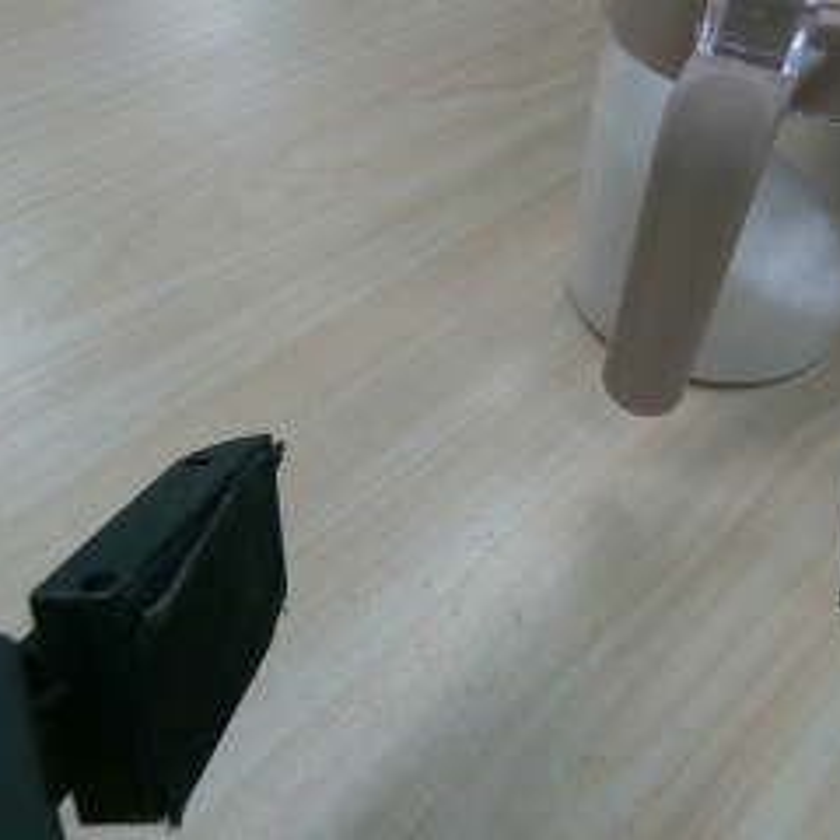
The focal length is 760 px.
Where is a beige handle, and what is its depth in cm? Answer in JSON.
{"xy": [726, 106], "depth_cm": 11.9}
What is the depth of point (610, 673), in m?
0.148
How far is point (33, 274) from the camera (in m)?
0.212
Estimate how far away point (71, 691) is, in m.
0.064
